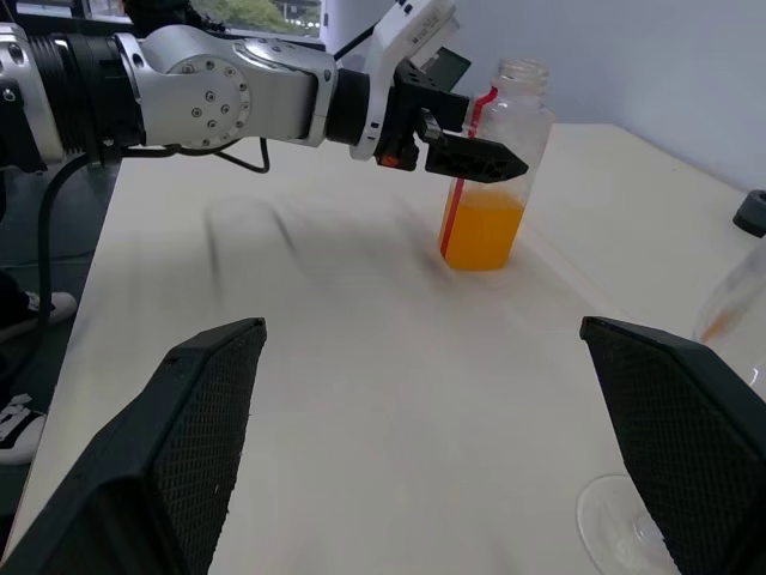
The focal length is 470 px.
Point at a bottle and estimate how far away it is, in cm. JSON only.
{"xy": [482, 212], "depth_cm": 35.4}
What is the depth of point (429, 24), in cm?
27.9
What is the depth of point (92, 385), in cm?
25.9
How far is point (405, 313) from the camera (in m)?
0.335
